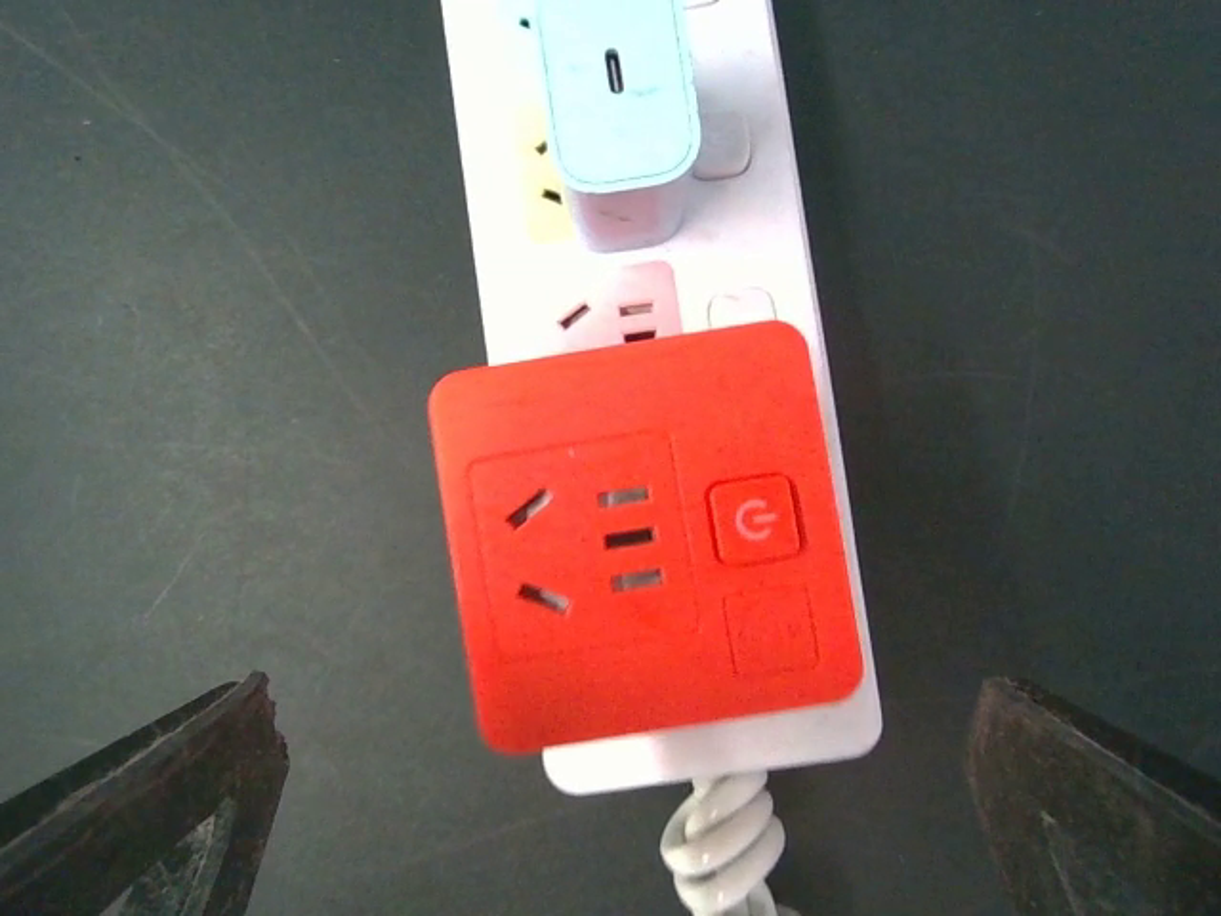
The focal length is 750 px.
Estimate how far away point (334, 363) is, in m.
0.202
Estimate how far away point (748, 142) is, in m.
0.170
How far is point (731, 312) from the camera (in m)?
0.171
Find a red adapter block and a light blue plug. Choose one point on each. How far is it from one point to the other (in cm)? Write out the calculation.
Red adapter block: pixel (641, 520), depth ≈ 11.0 cm
Light blue plug: pixel (617, 56), depth ≈ 13.0 cm
Gap in the image plane ≈ 8.0 cm
Depth gap = 13.0 − 11.0 = 2.0 cm
Total distance = √(gap in the image plane² + depth gap²) = √(8.0² + 2.0²) = 8.2 cm
